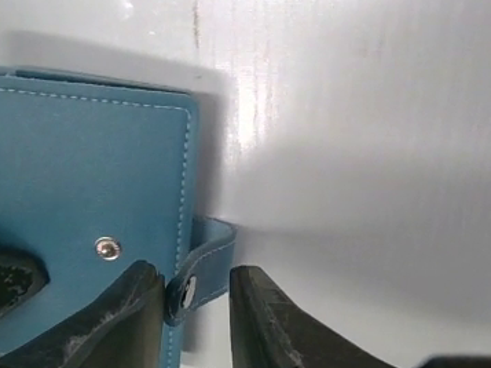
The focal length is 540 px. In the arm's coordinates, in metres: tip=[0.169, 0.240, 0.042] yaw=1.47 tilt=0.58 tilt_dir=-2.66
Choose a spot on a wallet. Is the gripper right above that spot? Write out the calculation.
Wallet: pixel (74, 163)
Spot straight below the gripper: (220, 259)
Offset right in the image: about -0.046 m
Offset up in the image: about 0.028 m
Image right, in the arm's axes = (cos(yaw), sin(yaw)) = (cos(1.47), sin(1.47)) = (0.101, 0.995)
Image up, in the arm's axes = (-sin(yaw), cos(yaw)) = (-0.995, 0.101)
Move = offset right * image right + offset up * image up = -0.046 * (0.101, 0.995) + 0.028 * (-0.995, 0.101) = (-0.033, -0.043) m
New position = tip + move = (0.169, 0.240) + (-0.033, -0.043) = (0.136, 0.197) m
Distance to move = sqrt((-0.033)^2 + (-0.043)^2) = 0.054 m
Lined up (within 0.02 m)? 0.054 >= 0.02, so no
